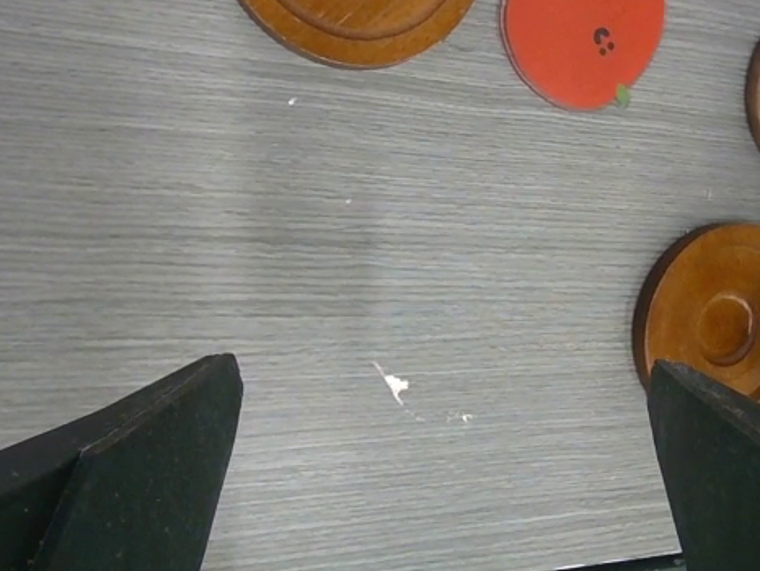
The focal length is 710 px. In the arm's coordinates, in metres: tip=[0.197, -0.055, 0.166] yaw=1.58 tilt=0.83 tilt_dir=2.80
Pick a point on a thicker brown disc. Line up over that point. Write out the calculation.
Thicker brown disc: at (726, 291)
Spot straight below the gripper: (314, 289)
Offset right in the picture ≈ 0.209 m
Offset up in the picture ≈ -0.010 m
Picture right, in the arm's axes = (cos(yaw), sin(yaw)) = (cos(1.58), sin(1.58)) = (-0.009, 1.000)
Picture up, in the arm's axes = (-sin(yaw), cos(yaw)) = (-1.000, -0.009)
Move = offset right × picture right + offset up × picture up = 0.209 × (-0.009, 1.000) + (-0.010) × (-1.000, -0.009) = (0.008, 0.209) m
Goal = tip + move = (0.197, -0.055) + (0.008, 0.209) = (0.205, 0.154) m
Length of the move = √(0.008² + 0.209²) = 0.209 m
Lined up to begin with (within 0.02 m)? 0.209 ≥ 0.02, so no
